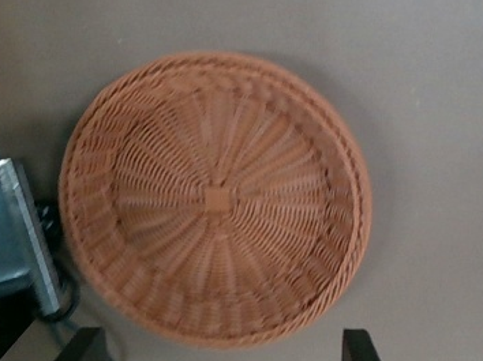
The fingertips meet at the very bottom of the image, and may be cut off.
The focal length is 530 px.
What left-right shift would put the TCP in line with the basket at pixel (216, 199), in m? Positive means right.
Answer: -0.036
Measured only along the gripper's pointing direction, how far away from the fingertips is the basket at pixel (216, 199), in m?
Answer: 0.363
